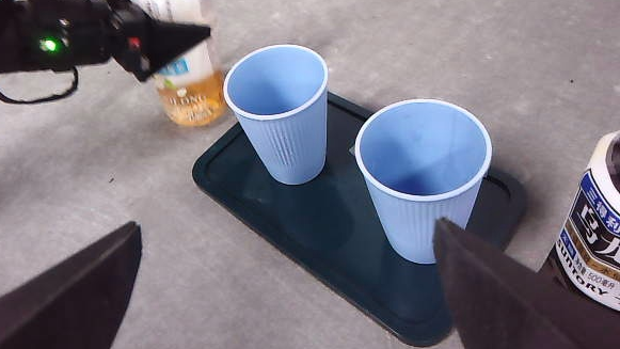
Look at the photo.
Prompt: Is it a move to the right to line the TCP up with the tray at (258,197)? (yes/no)
Response: No

Prompt: does the gripper need to shift left to line up with the light bottle at (174,5)
(yes/no)
Response: Yes

Prompt: Operator here: in the gripper camera, should I jog up or down to aim at the dark bottle at (599,239)?
Response: down

Prompt: What is the forward (approach-axis) distance from the jaw tips to the tray at (258,197) in centimetres? Leave out the unit.
Response: 28

Prompt: Would the hand remain short of the light bottle at (174,5) following a 75 cm forward move along its axis? (yes/no)
Response: No

Prompt: What side-to-side motion aligns the claw with the dark bottle at (599,239) in centimetres?
Response: 14 to the right

